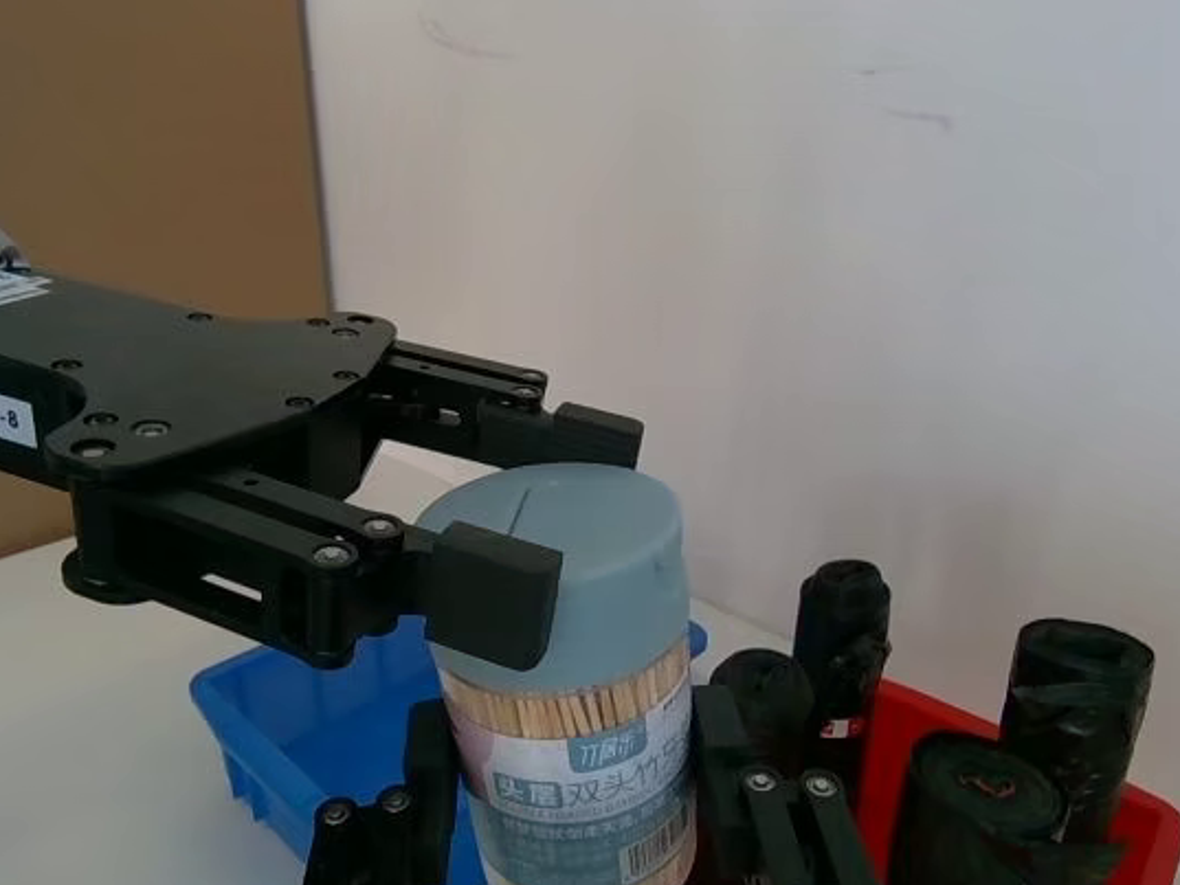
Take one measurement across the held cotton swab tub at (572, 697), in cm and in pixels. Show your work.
Actual span ≈ 4.2 cm
Opposite edges: (443, 697), (691, 674)
Span in pixels = √((691 - 443)² + (697 - 674)²) = 249 px
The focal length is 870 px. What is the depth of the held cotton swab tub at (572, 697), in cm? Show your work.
Depth = focal length × actual span / span in pixels = 870 × 4.2 / 249 = 14.7 cm
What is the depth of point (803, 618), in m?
0.39
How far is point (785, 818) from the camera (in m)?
0.14
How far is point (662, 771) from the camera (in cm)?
14.8
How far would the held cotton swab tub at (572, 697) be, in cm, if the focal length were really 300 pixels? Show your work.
Depth = focal length × actual span / span in pixels = 300 × 4.2 / 249 = 5.1 cm
